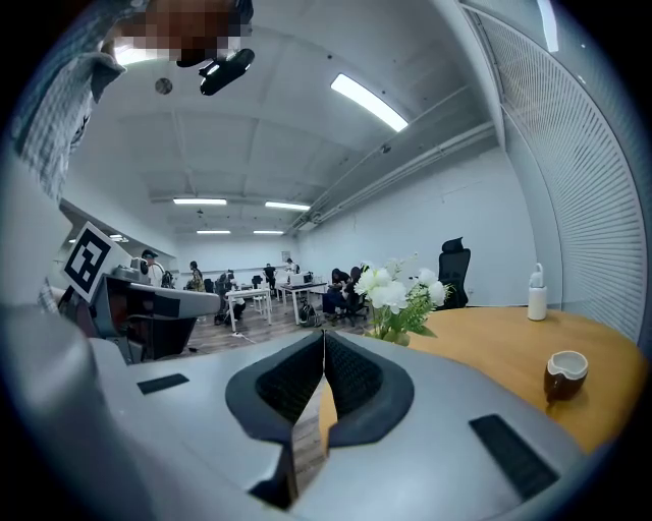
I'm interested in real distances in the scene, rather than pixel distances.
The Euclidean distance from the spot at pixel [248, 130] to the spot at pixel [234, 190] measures 7.0 feet.
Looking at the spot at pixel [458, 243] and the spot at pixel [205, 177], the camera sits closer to the spot at pixel [458, 243].
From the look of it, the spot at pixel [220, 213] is 15.4 feet from the camera.
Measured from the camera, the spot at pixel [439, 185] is 7.7 feet away.
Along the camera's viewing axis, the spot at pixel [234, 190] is 12.8 feet out.
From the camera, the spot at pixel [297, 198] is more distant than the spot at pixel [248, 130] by 9.1 feet.
